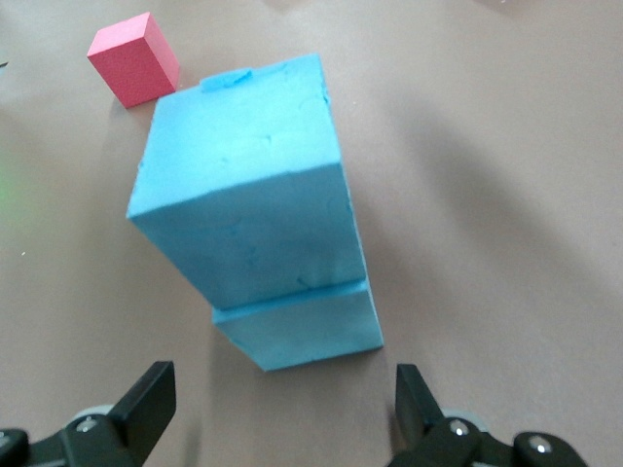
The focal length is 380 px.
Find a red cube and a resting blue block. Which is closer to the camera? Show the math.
Red cube: at (130, 53), depth: about 36.0 cm
Resting blue block: at (240, 197), depth: about 10.5 cm
Compare the depths: 10.5 < 36.0
Answer: resting blue block
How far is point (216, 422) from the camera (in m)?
0.19
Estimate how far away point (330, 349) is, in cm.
18.3
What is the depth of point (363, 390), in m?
0.18
